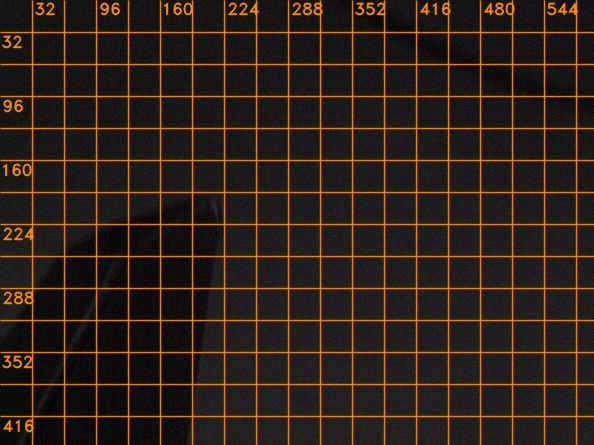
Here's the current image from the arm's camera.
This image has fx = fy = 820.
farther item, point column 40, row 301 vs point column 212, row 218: Point column 212, row 218.
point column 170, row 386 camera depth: 0.085 metres.
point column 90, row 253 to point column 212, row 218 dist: 0.024 metres.
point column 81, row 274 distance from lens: 0.076 metres.
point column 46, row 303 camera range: 0.073 metres.
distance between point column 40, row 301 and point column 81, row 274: 0.004 metres.
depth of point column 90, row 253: 0.080 metres.
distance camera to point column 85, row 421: 0.067 metres.
